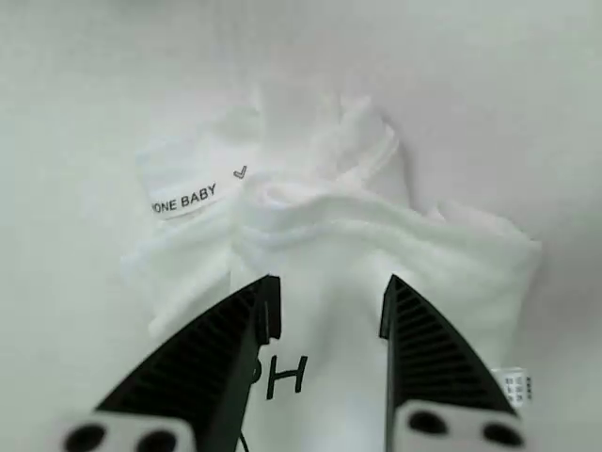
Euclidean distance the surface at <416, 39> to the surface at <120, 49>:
12 cm.
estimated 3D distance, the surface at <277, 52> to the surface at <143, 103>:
6 cm.
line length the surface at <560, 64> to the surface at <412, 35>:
6 cm.
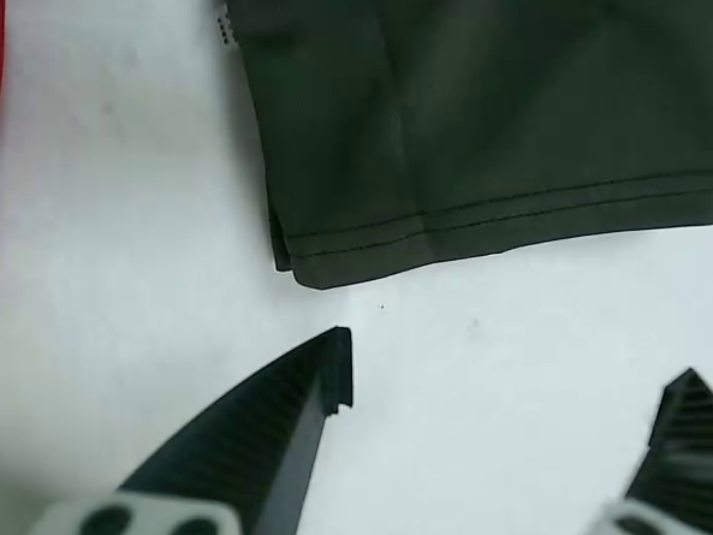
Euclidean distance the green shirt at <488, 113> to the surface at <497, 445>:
13 cm.
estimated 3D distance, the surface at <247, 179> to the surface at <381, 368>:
9 cm.
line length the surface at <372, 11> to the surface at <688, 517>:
14 cm.
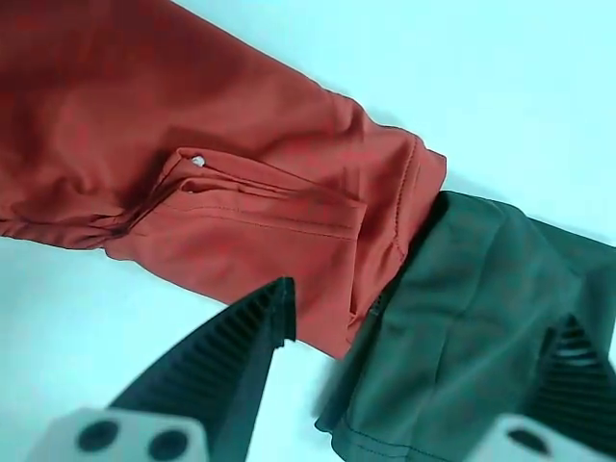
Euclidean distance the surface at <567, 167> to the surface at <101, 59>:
27 cm.
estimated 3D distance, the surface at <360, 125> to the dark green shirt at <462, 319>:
12 cm.
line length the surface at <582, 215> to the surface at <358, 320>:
16 cm.
